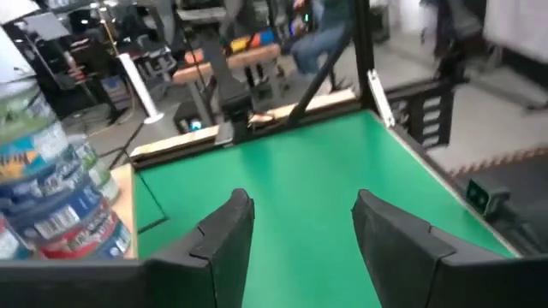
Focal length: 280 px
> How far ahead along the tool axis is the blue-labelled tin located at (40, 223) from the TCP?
I'd say 10.7 cm.
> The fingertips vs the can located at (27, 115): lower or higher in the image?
In the image, the fingertips appear lower than the can located at (27, 115).
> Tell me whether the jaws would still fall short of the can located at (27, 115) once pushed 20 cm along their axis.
no
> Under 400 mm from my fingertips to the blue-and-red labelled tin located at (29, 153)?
yes
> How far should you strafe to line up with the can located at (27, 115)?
I'd say 21.2 cm left.
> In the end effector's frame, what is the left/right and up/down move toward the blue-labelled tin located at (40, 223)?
It's 21.6 cm left and 8.1 cm down.
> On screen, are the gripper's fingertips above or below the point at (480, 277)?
In the image, the gripper's fingertips are above the point at (480, 277).
